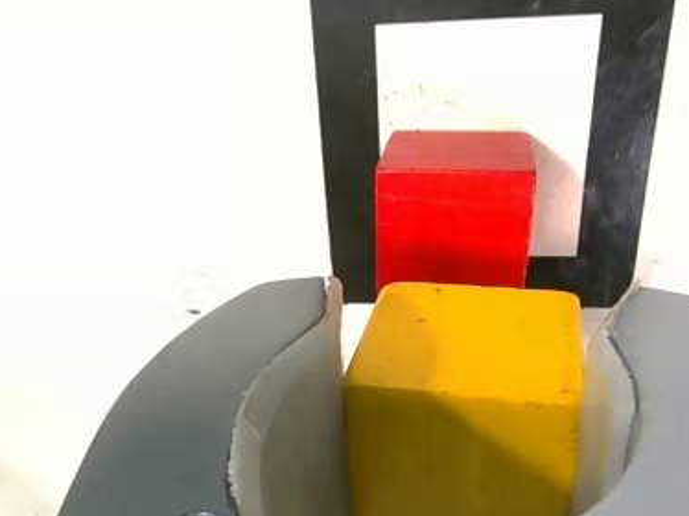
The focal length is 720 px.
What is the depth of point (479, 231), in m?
0.18
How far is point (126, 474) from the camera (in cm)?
8.2
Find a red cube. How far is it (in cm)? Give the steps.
Position in the image: (455, 192)
Edge pixels: (376, 211), (531, 211)
Size in pixels = 531 - 376 = 155 px
Real size ≈ 3.9 cm
Distance = focal length × real size / size in pixels = 720 × 3.9 / 155 = 18.1 cm
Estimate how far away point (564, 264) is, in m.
0.23
